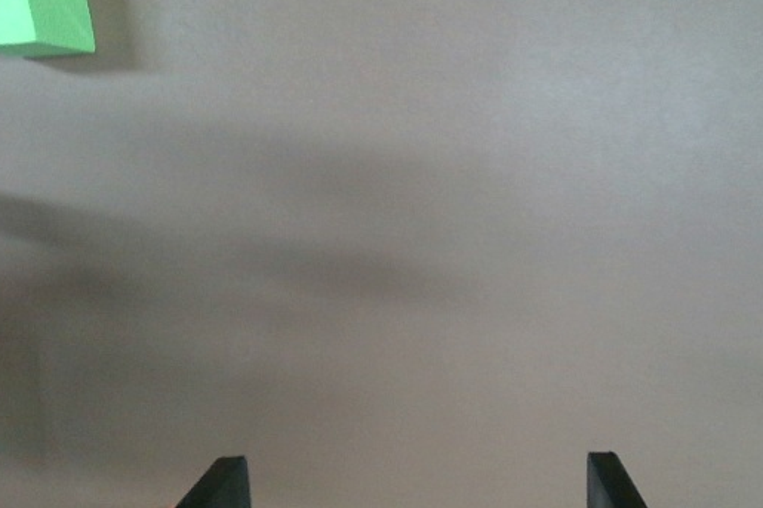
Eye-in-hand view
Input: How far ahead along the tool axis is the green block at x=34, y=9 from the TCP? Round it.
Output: 22 centimetres
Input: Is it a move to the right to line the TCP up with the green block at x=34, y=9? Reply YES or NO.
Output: NO
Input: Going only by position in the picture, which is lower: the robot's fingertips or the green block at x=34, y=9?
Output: the robot's fingertips
